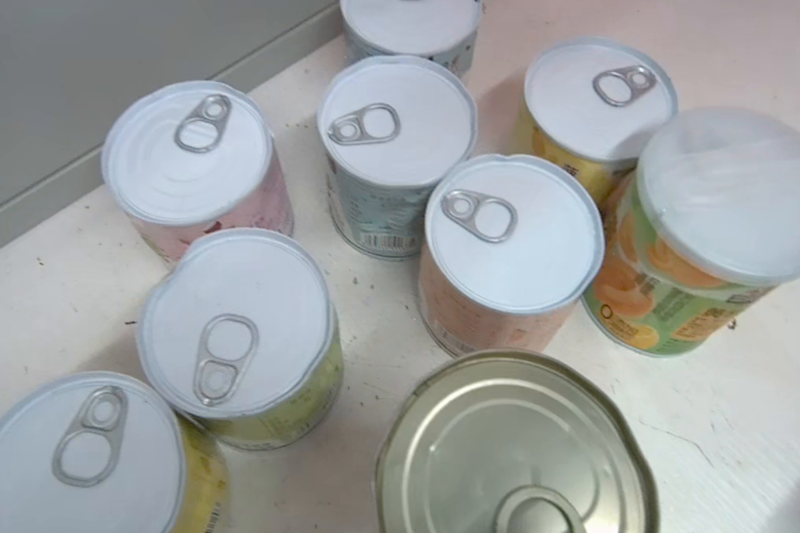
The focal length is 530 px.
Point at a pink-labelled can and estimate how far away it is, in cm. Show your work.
Position in the image: (193, 175)
Opposite edges: (112, 192), (273, 148)
Size in pixels = sqrt((273 - 112)^2 + (192 - 148)^2) = 167 px
Physical size ≈ 7.2 cm
Depth = focal length * physical size / size in pixels = 530 * 7.2 / 167 = 22.9 cm
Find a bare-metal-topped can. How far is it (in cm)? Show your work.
Position in the image: (514, 485)
Opposite edges: (380, 523), (656, 498)
Size in pixels = sqrt((656 - 380)^2 + (523 - 498)^2) = 277 px
Physical size ≈ 7.2 cm
Depth = focal length * physical size / size in pixels = 530 * 7.2 / 277 = 13.8 cm
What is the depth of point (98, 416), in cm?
19.0
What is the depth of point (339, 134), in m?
0.244
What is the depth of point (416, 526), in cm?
13.5
